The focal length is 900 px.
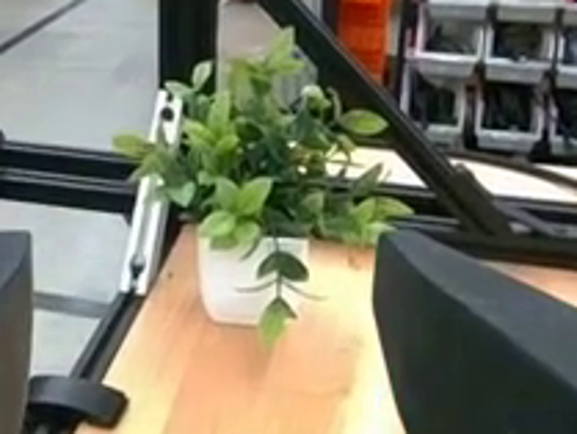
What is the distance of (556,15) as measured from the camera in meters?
2.168

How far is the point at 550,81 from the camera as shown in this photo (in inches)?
87.93

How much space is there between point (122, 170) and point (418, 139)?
23.0 cm

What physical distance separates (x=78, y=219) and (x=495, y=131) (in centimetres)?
173.8

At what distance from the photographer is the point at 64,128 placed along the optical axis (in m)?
2.859

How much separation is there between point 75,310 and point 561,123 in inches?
75.77

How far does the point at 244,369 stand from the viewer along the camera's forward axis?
0.540 meters

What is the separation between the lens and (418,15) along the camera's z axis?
2.382 meters

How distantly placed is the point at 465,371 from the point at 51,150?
68.3 centimetres

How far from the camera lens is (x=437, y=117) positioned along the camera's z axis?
2359 millimetres

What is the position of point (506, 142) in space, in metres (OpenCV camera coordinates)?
(0.510, -0.187, 2.278)

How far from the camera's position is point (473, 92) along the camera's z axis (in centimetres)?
226.3

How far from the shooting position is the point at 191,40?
0.623 meters

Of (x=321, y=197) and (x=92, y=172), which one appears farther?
(x=92, y=172)

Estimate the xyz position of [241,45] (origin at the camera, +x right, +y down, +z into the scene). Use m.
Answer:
(-0.035, -0.124, 0.641)

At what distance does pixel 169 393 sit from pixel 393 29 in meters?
2.201

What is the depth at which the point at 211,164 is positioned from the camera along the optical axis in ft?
1.698

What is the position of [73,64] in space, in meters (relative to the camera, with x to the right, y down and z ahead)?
(-0.842, -0.590, 3.374)

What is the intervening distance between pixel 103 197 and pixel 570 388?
64.3 centimetres
